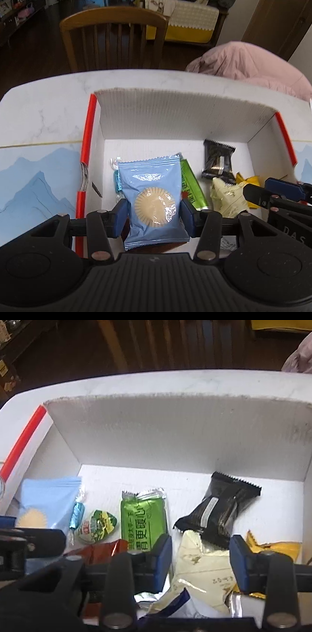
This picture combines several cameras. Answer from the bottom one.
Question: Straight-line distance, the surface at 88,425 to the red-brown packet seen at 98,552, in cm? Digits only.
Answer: 13.2

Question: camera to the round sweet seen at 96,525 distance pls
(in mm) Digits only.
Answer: 281

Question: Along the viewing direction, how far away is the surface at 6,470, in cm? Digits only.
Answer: 24.0

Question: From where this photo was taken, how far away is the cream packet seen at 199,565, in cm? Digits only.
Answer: 20.0

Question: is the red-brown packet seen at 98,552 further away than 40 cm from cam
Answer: Nope.

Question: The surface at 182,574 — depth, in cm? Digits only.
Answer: 19.5

